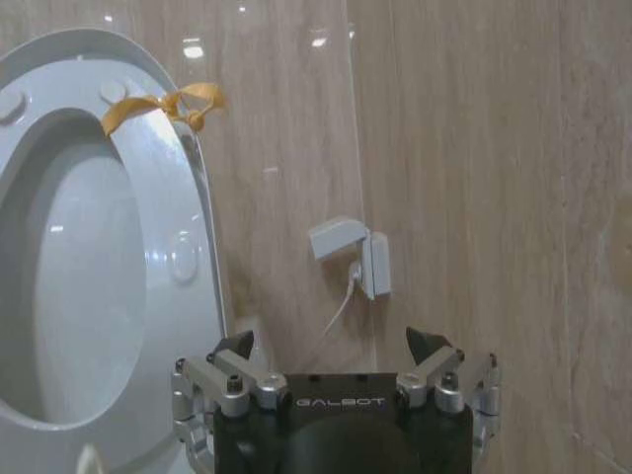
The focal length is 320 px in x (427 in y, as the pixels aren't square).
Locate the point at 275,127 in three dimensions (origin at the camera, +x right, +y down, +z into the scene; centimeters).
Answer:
(-11.1, -20.5, 77.6)

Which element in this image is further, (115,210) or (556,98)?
(115,210)

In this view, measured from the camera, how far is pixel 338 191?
0.80m

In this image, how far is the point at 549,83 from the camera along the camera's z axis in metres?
0.26

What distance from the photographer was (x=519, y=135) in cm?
28.9

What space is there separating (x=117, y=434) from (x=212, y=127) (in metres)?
0.53

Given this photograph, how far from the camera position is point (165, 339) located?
0.38m

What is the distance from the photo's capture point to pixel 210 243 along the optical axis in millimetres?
403

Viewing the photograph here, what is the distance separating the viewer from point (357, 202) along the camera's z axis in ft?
2.64

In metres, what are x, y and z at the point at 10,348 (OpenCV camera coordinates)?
(-0.412, 0.107, 0.419)

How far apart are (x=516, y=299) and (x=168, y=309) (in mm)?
380

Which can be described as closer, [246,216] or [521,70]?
[521,70]

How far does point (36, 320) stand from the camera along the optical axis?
440mm

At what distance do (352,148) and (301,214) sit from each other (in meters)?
0.17

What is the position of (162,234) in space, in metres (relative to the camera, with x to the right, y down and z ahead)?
(-0.199, -0.006, 0.400)

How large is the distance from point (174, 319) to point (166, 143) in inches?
6.97

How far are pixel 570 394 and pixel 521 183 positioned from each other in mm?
139

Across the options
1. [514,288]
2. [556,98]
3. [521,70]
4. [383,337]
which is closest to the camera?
[556,98]

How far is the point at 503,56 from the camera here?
0.989 feet

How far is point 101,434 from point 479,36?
541mm

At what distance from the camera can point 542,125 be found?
0.868 feet

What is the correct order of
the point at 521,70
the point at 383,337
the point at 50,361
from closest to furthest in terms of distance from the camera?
the point at 521,70
the point at 50,361
the point at 383,337

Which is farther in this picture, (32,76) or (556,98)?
(32,76)
